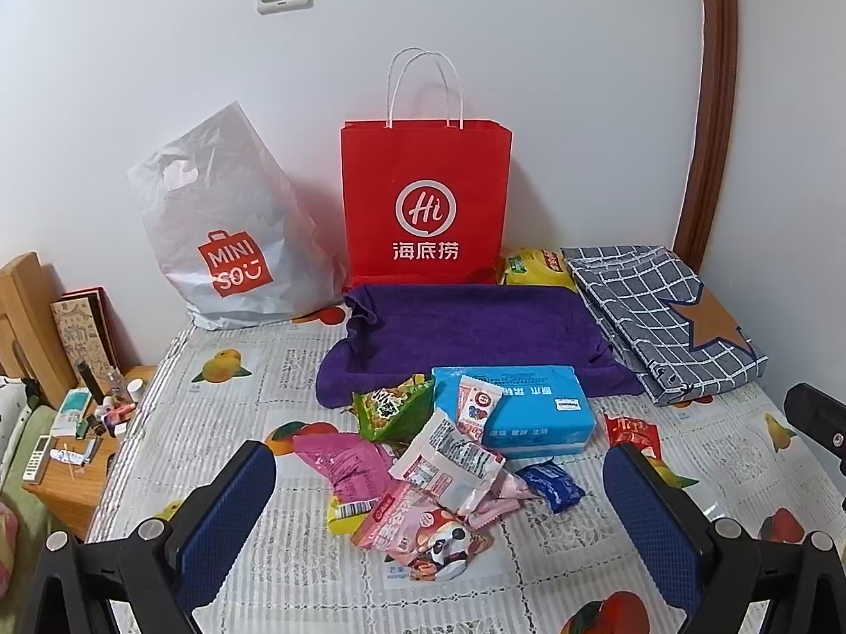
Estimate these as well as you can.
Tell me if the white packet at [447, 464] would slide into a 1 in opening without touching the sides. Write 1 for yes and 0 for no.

0

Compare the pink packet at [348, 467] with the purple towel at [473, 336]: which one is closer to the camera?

The pink packet.

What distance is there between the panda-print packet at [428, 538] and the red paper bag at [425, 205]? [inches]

16.5 in.

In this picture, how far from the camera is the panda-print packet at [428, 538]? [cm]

26.5 cm.

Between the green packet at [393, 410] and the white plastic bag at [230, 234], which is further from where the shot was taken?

The white plastic bag.

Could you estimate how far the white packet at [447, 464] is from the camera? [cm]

29.4 cm.

